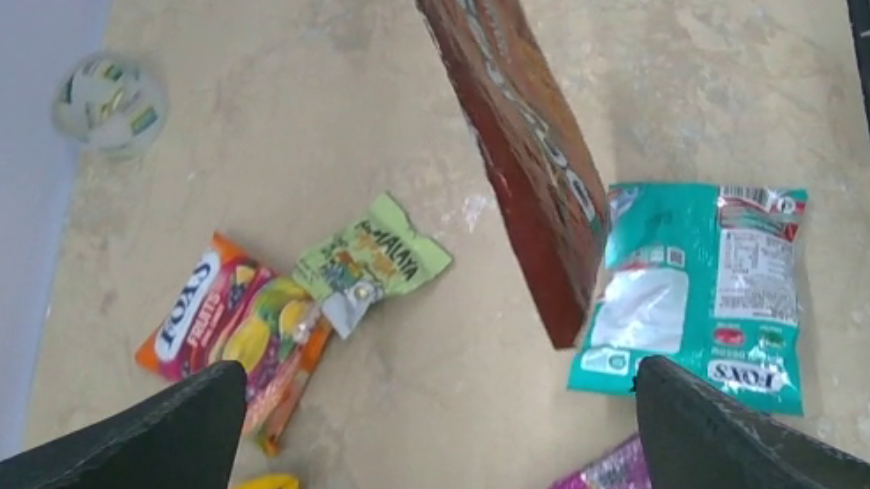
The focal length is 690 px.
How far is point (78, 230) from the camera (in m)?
0.653
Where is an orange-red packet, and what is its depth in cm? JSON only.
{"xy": [242, 311], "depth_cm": 52.9}
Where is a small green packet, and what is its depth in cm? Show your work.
Position in the image: (375, 258)
Edges: (319, 302), (415, 230)
Size in pixels = √((415 - 319)² + (302 - 230)²) = 120 px
Actual size ≈ 9.4 cm
Depth = focal length × actual size / size in pixels = 690 × 9.4 / 120 = 54.0 cm
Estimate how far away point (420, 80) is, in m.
0.588
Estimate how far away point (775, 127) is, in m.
0.490
